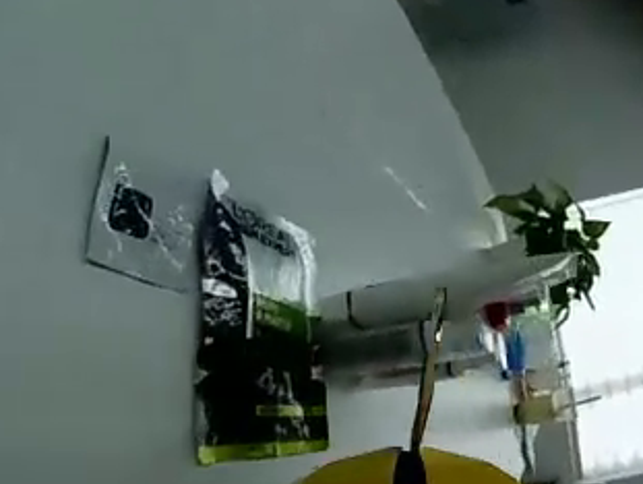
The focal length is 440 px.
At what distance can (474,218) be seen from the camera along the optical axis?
1.13m

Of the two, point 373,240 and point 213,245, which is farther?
point 373,240

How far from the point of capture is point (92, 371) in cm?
15.7

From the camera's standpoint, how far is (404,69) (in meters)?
0.80

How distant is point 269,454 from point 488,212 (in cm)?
138.9

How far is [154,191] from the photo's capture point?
0.694 feet

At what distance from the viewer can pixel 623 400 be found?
1953mm

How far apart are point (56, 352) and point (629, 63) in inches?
127.94

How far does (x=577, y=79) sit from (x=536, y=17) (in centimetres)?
62.1

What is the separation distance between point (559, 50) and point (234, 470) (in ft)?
10.38

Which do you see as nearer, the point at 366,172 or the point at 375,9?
the point at 366,172

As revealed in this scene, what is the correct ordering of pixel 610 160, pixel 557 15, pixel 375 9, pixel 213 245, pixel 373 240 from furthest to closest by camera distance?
pixel 557 15
pixel 610 160
pixel 375 9
pixel 373 240
pixel 213 245

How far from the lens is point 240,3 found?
31.7 cm

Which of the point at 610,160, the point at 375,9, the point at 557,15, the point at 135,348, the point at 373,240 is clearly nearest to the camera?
the point at 135,348

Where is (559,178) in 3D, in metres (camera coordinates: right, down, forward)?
(1.434, -0.396, 2.365)

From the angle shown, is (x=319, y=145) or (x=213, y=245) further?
(x=319, y=145)

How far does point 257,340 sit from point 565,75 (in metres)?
2.98

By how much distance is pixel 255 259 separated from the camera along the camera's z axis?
0.26 meters

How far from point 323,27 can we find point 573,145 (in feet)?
8.10

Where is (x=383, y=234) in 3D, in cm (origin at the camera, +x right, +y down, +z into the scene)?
(6.9, -0.8, 48.6)

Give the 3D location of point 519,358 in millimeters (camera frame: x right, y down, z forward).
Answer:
(481, 292, 971)

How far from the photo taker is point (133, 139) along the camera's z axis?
0.20m

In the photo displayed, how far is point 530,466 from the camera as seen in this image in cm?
109.2
